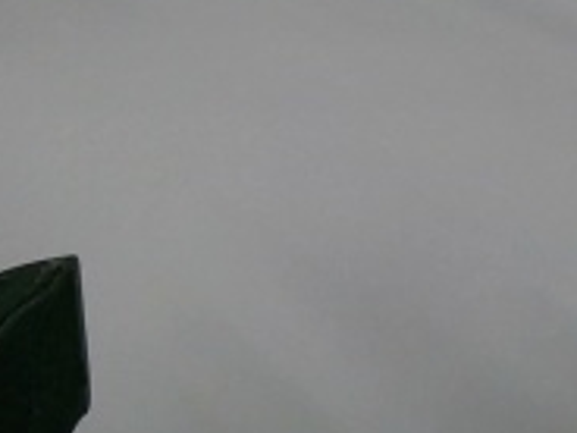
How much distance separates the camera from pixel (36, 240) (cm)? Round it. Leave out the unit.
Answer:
23
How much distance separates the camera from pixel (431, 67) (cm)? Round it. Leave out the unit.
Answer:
26
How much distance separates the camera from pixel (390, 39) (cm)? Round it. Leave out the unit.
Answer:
28
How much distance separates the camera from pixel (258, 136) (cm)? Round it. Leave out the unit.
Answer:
25
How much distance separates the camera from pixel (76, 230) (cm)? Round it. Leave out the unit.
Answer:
23
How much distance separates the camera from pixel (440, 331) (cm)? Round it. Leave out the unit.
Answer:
18
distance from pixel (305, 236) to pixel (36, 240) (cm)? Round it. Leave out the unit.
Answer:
9
